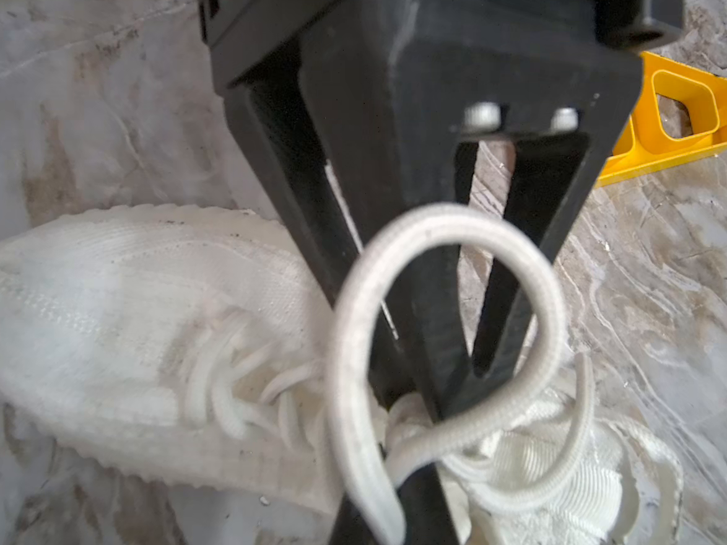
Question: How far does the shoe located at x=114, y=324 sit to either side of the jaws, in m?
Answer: Left by 0.091 meters

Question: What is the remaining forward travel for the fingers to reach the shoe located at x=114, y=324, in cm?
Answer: 4.7 centimeters

